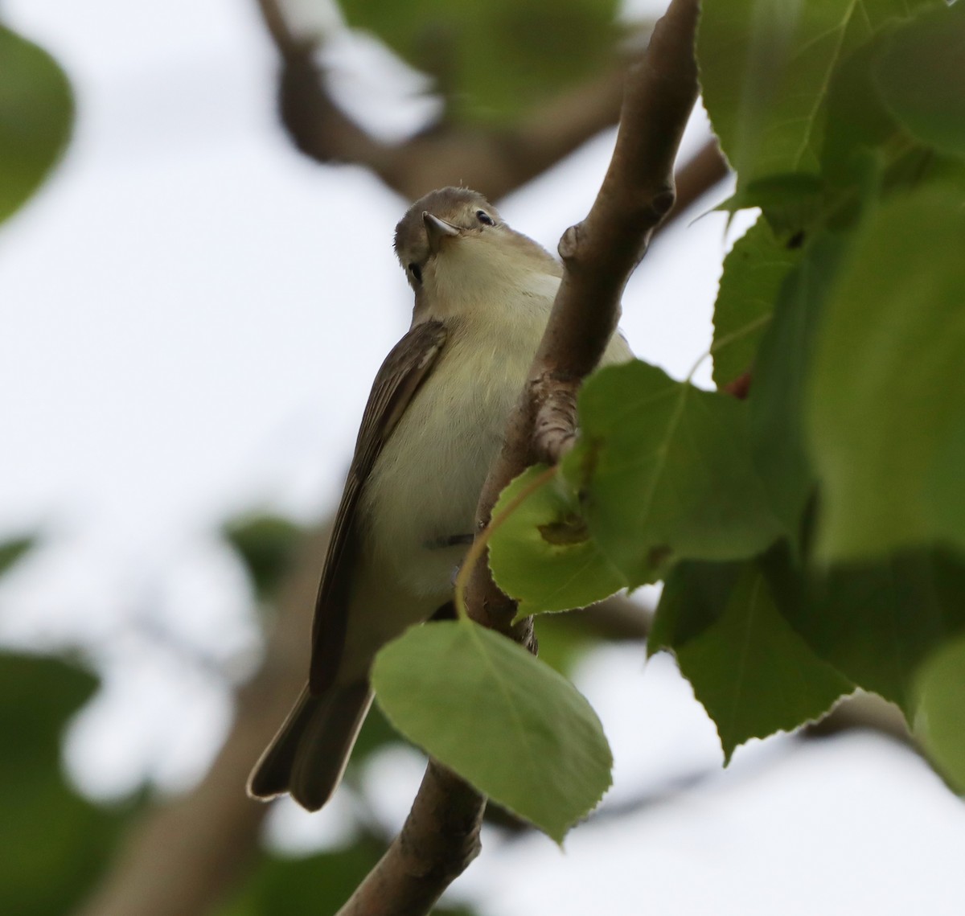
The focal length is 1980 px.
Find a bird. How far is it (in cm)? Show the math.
Pixel: (416, 467)
Opposite edges: (300, 800), (503, 221)
Size in the image = sqrt((503 - 300)^2 + (800 - 221)^2) = 614 px
Actual size: about 11.3 cm
Distance from the camera = focal length * actual size / size in the image = 1980 * 11.3 / 614 = 36.4 cm
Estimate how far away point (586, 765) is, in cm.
20.8
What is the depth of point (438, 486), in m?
0.35
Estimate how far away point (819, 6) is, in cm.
20.2
